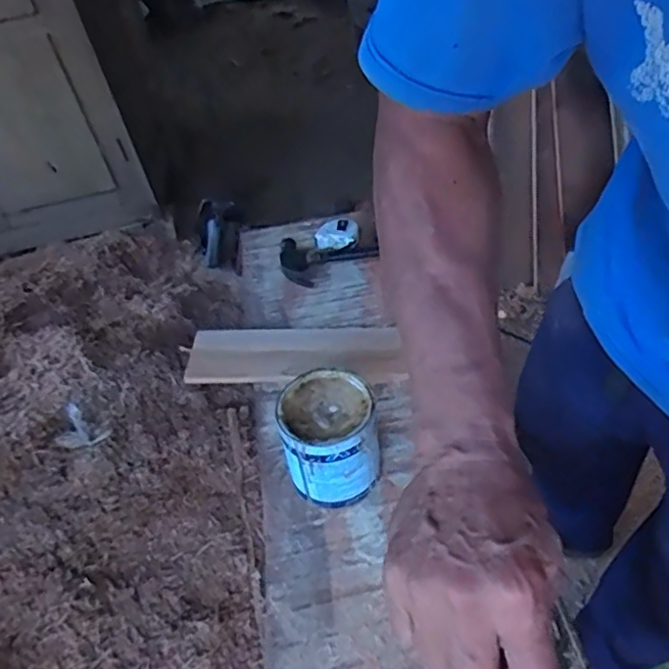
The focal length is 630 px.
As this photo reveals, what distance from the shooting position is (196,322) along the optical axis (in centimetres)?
164.7

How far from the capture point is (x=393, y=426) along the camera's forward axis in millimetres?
838

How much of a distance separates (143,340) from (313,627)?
97.5cm

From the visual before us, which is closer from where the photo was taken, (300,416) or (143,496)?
(300,416)

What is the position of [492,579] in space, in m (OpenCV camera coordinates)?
(0.071, 0.109, 0.286)

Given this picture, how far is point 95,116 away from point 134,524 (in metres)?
1.042

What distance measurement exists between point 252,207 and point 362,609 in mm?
1590

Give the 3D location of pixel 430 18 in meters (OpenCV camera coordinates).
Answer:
(0.049, -0.161, 0.307)

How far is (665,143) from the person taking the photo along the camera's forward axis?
0.928ft

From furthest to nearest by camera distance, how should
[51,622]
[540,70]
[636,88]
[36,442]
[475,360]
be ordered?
[36,442], [51,622], [475,360], [540,70], [636,88]

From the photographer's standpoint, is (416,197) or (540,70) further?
(416,197)

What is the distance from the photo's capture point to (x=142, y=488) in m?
1.223

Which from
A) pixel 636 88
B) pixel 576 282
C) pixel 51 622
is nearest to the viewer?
pixel 636 88

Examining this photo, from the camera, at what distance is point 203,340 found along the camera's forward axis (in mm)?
968

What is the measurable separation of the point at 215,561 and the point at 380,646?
0.612 meters

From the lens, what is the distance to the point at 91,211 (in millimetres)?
1911

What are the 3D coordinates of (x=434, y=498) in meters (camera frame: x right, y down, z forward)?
(0.052, 0.084, 0.329)

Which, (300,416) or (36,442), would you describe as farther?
(36,442)

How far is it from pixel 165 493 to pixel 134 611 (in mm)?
219

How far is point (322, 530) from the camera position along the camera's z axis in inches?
29.39

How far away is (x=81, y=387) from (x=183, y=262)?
68.7 cm

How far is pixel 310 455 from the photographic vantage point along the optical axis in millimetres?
693

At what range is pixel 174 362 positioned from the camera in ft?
4.750
